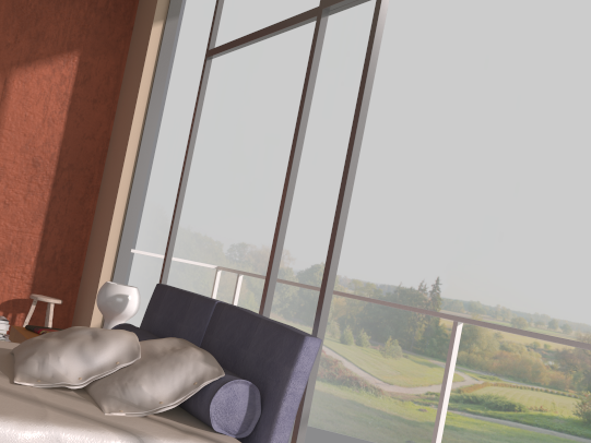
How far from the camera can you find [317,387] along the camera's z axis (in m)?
23.6

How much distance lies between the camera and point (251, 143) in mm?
24598

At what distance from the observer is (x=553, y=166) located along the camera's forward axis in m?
22.8

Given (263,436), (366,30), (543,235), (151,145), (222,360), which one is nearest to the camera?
(263,436)

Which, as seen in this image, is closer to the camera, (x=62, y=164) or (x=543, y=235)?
(x=62, y=164)

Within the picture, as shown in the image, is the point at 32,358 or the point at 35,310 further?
the point at 35,310

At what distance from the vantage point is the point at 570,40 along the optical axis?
22976 millimetres

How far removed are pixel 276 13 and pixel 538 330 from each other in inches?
398

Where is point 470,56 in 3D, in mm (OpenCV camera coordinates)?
(4179, -3974, 23506)

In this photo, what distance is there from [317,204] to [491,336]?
5179mm

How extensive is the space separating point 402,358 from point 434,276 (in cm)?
207

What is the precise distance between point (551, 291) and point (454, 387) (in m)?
3.11

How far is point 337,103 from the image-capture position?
79.3 ft

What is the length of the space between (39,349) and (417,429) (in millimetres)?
20232

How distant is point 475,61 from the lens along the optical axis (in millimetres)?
23459

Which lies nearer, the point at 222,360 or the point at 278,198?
the point at 222,360

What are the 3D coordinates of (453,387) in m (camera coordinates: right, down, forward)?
(3.65, 3.86, 22.80)

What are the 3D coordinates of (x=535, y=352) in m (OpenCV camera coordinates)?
(5.44, 2.99, 22.46)

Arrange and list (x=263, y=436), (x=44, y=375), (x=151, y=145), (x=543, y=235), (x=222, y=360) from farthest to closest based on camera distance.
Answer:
(x=543, y=235), (x=151, y=145), (x=222, y=360), (x=44, y=375), (x=263, y=436)

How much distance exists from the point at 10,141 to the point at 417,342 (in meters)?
17.1

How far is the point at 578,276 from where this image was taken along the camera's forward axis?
73.5 ft

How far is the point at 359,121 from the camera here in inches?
161

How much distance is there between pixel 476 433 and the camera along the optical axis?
22.6 m
